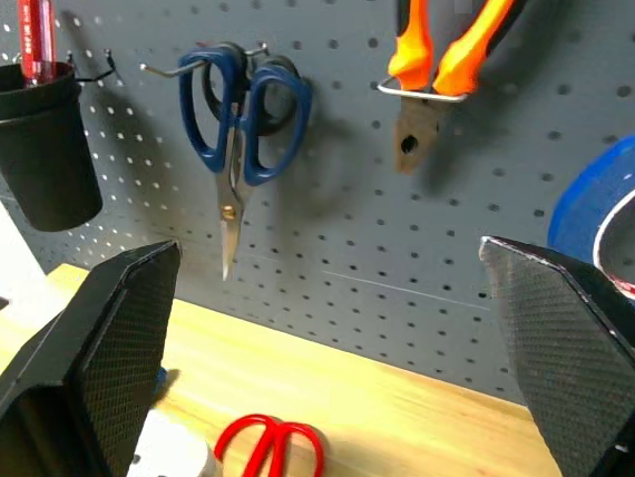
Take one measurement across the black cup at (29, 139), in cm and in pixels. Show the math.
True size ≈ 12.8 cm
Edge pixels: (6, 66), (59, 230)
Size in pixels = √((59 − 6)² + (230 − 66)²) = 172 px
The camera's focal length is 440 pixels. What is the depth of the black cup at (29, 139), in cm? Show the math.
Depth = focal length × true size / size in pixels = 440 × 12.8 / 172 = 32.7 cm
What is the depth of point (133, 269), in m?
0.079
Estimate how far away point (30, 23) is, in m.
0.312
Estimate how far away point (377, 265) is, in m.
0.357
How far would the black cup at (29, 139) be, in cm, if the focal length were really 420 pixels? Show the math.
Depth = focal length × true size / size in pixels = 420 × 12.8 / 172 = 31.3 cm
